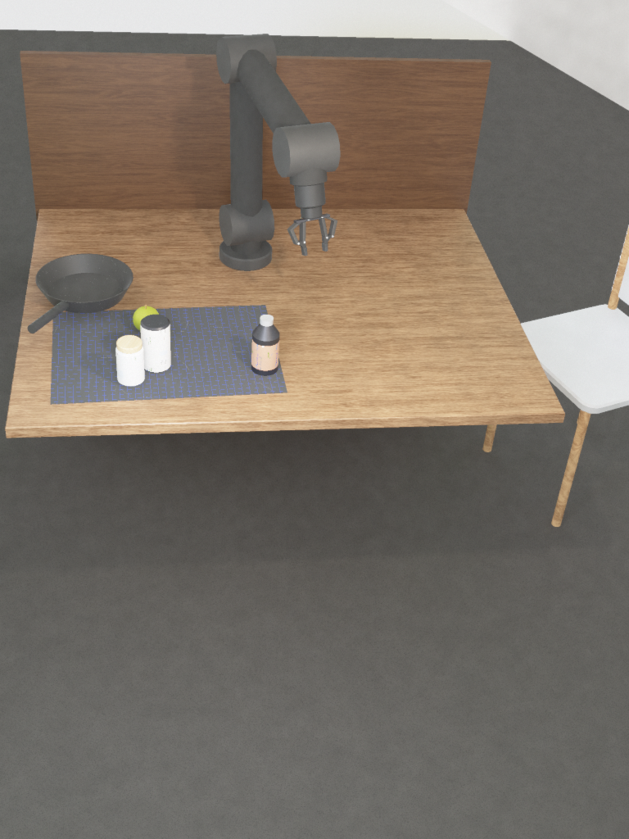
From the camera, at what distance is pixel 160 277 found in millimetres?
2855

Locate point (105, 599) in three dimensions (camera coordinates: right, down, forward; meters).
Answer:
(-0.563, 0.484, 2.958)

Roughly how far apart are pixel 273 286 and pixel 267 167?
454 mm

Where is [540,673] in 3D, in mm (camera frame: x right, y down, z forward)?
(586, 658, 2852)

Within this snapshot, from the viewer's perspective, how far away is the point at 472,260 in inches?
119.27

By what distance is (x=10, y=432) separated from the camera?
7.664 ft

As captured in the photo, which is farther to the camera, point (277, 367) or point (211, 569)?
point (211, 569)

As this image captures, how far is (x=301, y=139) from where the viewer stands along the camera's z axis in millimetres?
2344

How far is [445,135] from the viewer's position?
3126 millimetres

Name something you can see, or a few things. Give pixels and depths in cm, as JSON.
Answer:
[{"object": "can", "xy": [156, 342], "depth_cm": 246.2}, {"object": "jar", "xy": [129, 360], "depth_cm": 242.0}]

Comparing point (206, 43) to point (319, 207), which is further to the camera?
point (206, 43)

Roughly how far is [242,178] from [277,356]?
54.5 centimetres

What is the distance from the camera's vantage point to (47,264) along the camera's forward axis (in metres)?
2.78

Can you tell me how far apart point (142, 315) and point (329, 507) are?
0.98m

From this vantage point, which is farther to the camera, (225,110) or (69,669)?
(225,110)

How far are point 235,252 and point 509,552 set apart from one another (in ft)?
3.85

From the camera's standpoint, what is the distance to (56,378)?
2477 millimetres

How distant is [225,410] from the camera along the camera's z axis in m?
2.42
